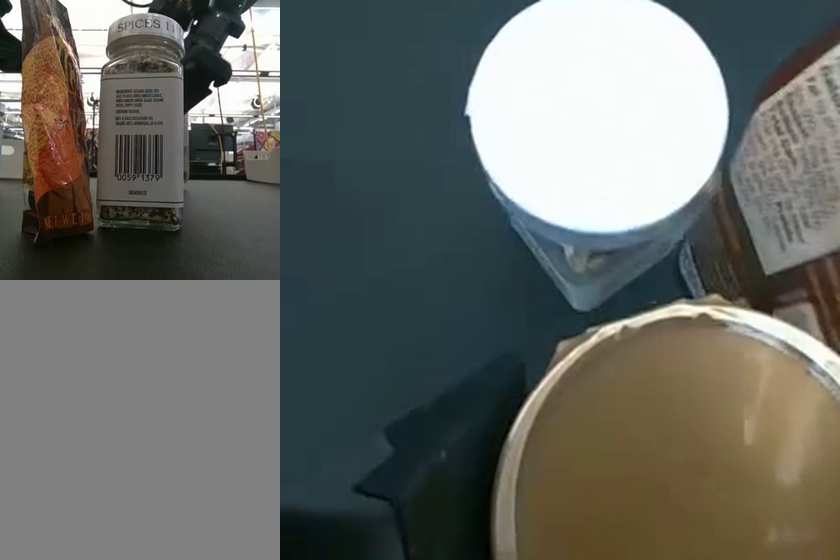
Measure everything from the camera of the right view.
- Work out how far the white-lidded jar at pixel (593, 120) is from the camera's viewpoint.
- ~10.3 centimeters.
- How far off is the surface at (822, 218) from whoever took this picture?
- ~13.3 centimeters.
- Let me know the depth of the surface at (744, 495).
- ~7.8 centimeters.
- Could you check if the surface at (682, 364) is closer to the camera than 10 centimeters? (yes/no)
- Yes.
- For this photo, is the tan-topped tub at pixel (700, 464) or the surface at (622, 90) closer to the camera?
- The tan-topped tub at pixel (700, 464).
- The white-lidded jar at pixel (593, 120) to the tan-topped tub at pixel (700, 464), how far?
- ~6.0 centimeters.
